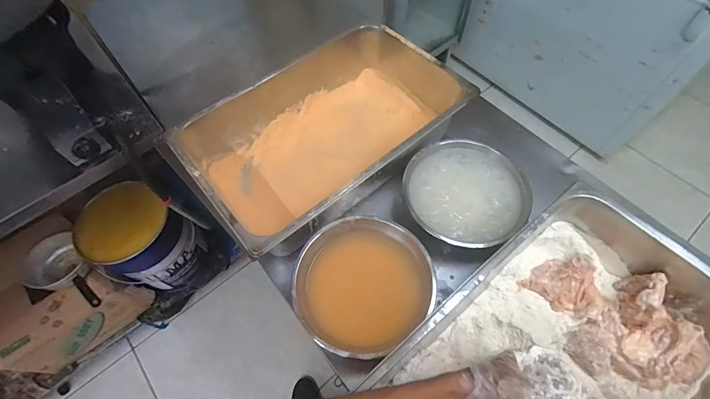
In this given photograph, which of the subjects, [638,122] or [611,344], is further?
[638,122]

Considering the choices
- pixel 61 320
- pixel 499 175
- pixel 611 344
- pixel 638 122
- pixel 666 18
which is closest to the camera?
pixel 611 344

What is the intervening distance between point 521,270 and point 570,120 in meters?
1.58

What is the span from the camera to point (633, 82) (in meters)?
1.48

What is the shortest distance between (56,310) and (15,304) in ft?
0.92

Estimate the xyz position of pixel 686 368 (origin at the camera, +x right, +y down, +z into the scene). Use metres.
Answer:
(0.476, 0.242, 0.495)

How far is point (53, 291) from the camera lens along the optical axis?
3.501ft

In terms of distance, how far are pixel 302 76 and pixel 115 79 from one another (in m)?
0.74

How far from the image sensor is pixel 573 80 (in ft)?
5.55

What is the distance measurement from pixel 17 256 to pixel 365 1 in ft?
4.98

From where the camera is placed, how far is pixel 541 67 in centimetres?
177.3

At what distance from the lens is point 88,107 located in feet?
3.57

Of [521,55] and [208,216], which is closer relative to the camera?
[208,216]

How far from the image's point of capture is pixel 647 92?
4.782ft

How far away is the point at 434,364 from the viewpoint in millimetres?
513

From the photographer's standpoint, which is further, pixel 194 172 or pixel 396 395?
pixel 194 172

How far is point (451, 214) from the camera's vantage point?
0.65 m

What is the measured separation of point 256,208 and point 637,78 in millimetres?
1674

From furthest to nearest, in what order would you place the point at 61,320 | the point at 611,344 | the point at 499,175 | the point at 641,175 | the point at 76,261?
the point at 641,175 > the point at 76,261 > the point at 61,320 > the point at 499,175 > the point at 611,344

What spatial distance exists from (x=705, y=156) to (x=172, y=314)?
275.6 centimetres

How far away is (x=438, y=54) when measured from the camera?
1.74 m

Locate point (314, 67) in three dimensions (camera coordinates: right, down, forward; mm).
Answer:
(-92, -299, 779)

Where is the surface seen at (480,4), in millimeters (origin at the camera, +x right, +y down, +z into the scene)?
(645, -1004, 1771)
